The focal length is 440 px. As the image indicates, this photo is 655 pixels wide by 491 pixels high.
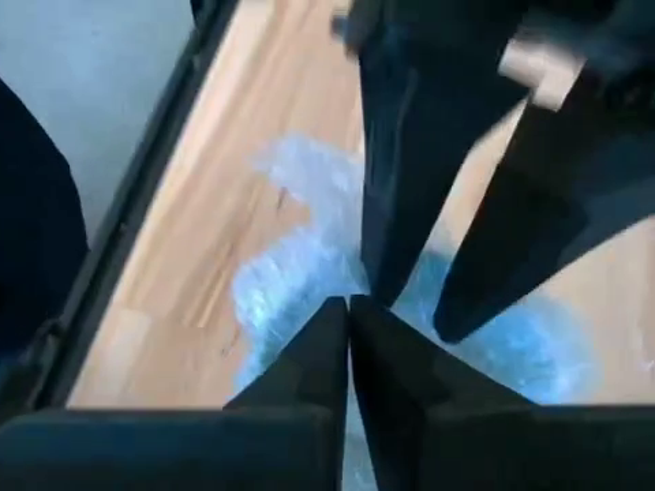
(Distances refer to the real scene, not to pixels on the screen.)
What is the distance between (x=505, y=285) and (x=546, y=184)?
28mm

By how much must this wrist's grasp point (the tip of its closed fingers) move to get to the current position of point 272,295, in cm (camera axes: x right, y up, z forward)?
(-3.4, -0.6, 11.4)

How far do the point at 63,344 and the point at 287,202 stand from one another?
12.9cm

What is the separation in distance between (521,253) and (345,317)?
0.178 ft

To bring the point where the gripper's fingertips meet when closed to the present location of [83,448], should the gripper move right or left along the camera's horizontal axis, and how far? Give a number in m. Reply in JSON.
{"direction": "left", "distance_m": 0.026}

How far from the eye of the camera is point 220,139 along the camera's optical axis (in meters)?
0.249

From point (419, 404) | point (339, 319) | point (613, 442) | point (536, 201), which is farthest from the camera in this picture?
point (536, 201)

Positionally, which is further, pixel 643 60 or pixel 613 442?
pixel 643 60

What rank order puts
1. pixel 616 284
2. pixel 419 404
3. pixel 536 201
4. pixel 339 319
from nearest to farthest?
1. pixel 419 404
2. pixel 339 319
3. pixel 536 201
4. pixel 616 284

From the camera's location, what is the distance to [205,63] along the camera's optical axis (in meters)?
0.266

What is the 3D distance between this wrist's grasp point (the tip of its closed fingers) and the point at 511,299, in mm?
45

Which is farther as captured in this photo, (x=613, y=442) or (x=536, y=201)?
(x=536, y=201)

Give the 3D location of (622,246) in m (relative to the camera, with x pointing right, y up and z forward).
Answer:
(0.172, 0.000, 0.264)

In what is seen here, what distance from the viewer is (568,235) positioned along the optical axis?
111 mm

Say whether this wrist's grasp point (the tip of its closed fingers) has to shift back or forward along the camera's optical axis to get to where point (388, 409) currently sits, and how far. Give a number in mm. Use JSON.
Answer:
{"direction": "back", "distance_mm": 38}

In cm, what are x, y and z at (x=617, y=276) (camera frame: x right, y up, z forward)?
(16.4, -1.7, 25.6)

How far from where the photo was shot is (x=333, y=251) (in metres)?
0.236

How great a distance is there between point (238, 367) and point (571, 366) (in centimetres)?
17.1

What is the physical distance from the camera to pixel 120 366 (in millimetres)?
201

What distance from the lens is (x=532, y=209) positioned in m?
0.118

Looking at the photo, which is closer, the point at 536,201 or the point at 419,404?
the point at 419,404

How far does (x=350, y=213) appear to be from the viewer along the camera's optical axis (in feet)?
0.805

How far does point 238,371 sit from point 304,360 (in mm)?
149

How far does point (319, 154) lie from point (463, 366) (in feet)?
0.653

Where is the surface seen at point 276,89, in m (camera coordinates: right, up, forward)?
(-0.031, 0.094, 0.266)

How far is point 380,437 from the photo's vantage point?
7.7 centimetres

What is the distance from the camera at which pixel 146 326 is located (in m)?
0.209
